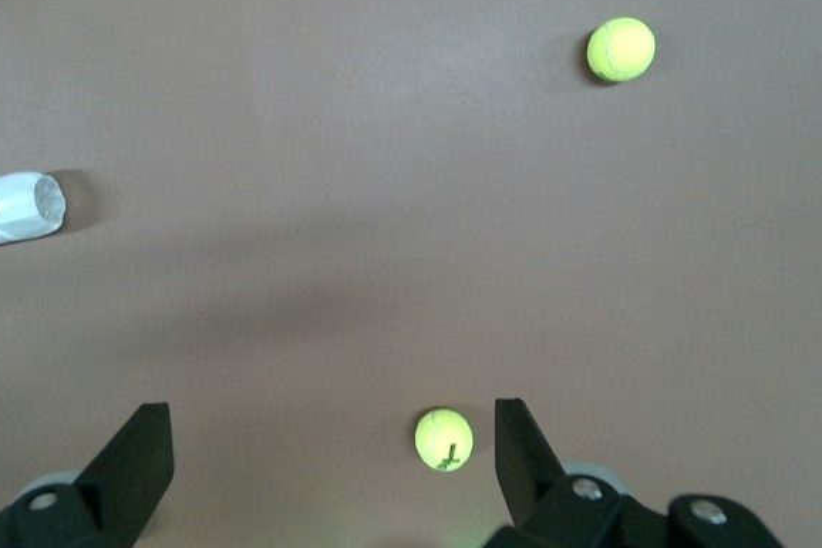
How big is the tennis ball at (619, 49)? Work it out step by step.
Real size ≈ 6.6 cm
Endpoints: (588, 49), (654, 49)
Size in the image = 654 - 588 = 66 px
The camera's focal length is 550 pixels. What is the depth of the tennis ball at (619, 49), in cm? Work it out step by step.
Distance = focal length · real size / size in the image = 550 · 6.6 / 66 = 55.0 cm
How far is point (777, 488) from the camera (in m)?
0.70
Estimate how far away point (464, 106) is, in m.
0.63
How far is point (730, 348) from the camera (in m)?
0.67
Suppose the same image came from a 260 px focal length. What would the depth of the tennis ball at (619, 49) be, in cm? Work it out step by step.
Distance = focal length · real size / size in the image = 260 · 6.6 / 66 = 26.0 cm
